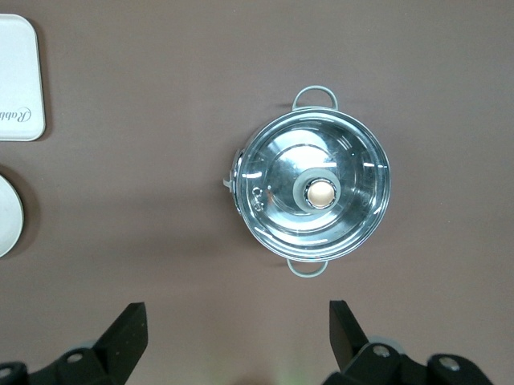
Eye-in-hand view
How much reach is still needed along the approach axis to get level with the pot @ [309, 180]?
285 millimetres in the pointing direction.
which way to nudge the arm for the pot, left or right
Confirmed: right.
